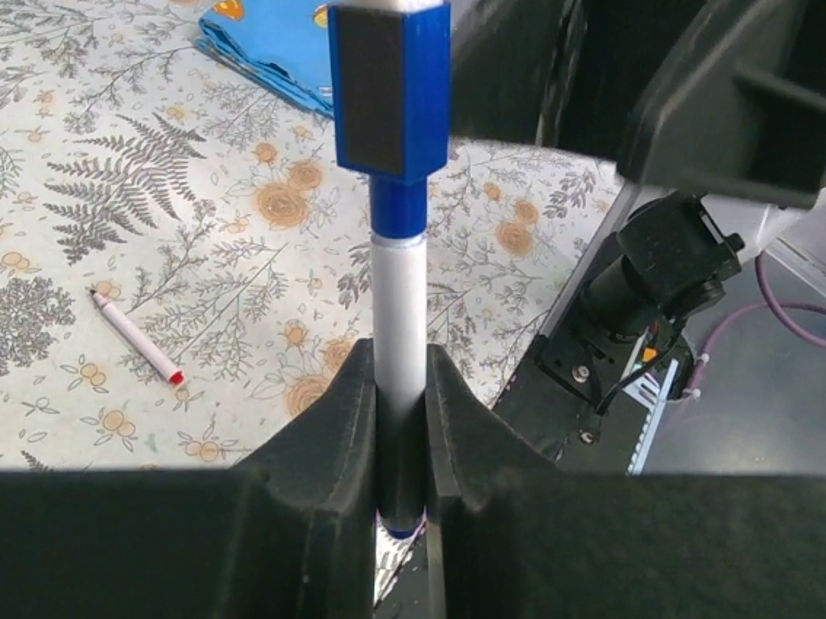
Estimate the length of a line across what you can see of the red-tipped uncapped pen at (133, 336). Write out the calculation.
Actual span ≈ 8.6 cm
Endpoints: (92, 296), (182, 383)
Span in pixels = √((182 - 92)² + (383 - 296)²) = 125 px
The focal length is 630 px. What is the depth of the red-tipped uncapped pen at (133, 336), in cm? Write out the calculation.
Depth = focal length · actual span / span in pixels = 630 · 8.6 / 125 = 43.3 cm
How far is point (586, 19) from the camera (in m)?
0.175
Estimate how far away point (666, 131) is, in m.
0.100
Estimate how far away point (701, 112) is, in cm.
10.9
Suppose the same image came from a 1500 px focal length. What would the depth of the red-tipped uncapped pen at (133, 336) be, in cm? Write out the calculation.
Depth = focal length · actual span / span in pixels = 1500 · 8.6 / 125 = 103.2 cm
